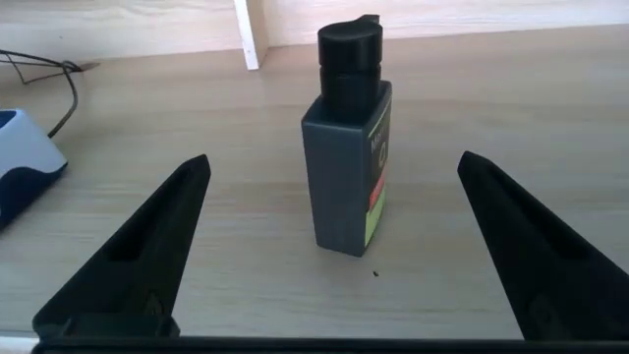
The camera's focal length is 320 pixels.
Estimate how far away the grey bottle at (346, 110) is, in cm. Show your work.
True size ~ 14.0 cm
Opposite edges: (338, 251), (352, 21)
Size in pixels = sqrt((352 - 338)**2 + (251 - 21)**2) = 230 px
Distance from the camera = focal length * true size / size in pixels = 320 * 14.0 / 230 = 19.5 cm
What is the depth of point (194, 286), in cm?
21.1
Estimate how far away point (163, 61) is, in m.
0.54
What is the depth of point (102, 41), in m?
0.58
